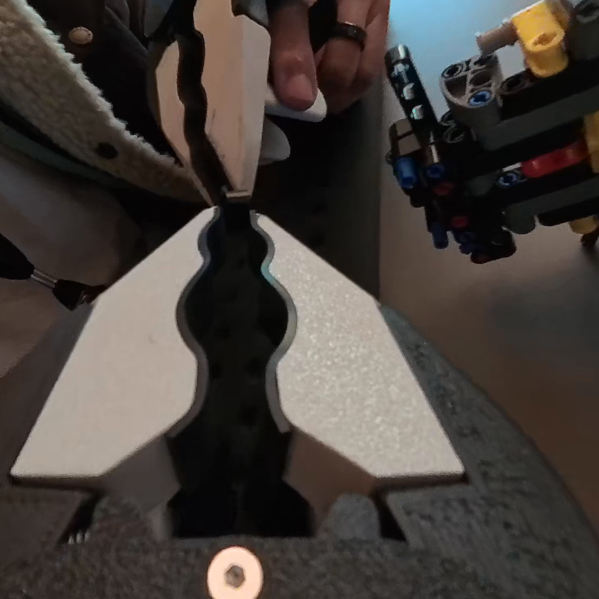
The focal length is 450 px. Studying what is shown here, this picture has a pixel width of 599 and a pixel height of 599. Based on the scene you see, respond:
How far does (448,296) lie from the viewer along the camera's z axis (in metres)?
0.199

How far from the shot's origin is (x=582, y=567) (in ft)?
0.202

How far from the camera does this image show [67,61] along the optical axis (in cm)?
22.0

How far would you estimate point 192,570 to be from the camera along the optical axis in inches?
2.03

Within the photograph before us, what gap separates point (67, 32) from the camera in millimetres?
253

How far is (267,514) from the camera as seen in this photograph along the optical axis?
0.165 meters

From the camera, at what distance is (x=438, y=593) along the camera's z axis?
0.053m

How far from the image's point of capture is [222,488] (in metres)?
0.178

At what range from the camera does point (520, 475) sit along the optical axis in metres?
0.071
